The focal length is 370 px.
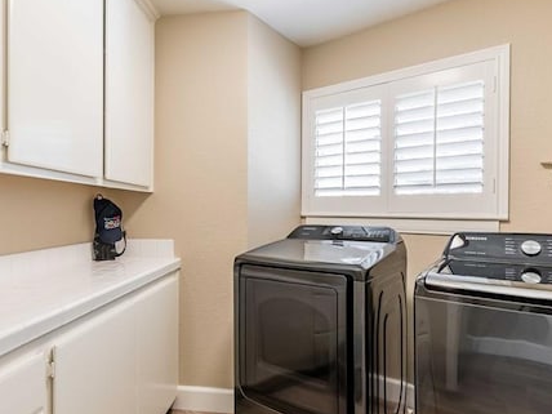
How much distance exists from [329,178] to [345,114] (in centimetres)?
46

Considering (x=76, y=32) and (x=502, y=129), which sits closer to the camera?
(x=76, y=32)

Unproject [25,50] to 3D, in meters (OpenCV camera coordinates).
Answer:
(-0.86, -0.53, 1.19)

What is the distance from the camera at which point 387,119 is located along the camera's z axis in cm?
249

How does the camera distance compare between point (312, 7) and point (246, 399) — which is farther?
point (312, 7)

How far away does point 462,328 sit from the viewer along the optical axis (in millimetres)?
1310

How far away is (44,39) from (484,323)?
6.01 ft

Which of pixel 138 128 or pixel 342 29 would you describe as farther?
pixel 342 29

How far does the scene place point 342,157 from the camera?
266 cm

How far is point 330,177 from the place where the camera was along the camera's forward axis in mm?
2711

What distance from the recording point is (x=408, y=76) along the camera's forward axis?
7.95 ft

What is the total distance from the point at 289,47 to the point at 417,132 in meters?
1.09

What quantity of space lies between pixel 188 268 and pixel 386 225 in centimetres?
130

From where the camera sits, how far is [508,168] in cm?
212

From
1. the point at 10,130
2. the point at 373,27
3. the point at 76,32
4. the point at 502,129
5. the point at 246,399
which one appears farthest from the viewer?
the point at 373,27

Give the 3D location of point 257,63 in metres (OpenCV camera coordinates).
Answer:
(-0.13, -0.90, 2.33)

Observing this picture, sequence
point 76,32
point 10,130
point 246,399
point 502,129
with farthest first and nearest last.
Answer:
point 502,129 > point 246,399 > point 76,32 > point 10,130

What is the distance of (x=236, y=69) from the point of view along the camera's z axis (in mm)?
2242

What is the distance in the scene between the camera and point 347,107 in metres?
2.65

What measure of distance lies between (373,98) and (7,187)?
2.19m

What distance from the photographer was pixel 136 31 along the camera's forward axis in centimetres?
203

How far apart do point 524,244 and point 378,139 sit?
1.13 m

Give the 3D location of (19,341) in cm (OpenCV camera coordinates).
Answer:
(-66, 35, 87)
